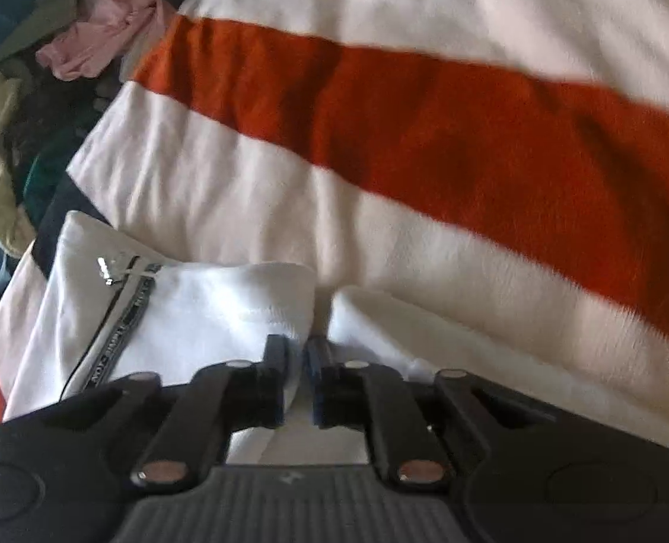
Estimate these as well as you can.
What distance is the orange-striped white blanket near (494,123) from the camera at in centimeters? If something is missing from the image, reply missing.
17.5 cm
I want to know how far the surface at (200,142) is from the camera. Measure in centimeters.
30.0 cm
